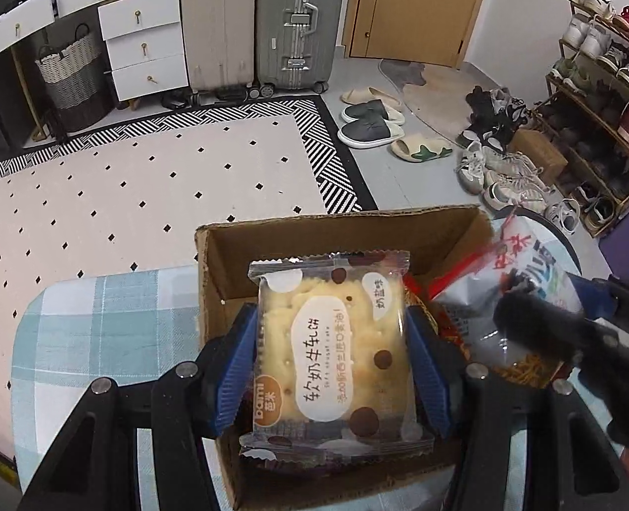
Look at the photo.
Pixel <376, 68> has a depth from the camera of seventy-seven inches.
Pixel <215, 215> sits forty-two inches from the camera.
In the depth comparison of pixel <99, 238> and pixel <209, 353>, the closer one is pixel <209, 353>.
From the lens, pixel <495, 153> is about fifty-four inches away.
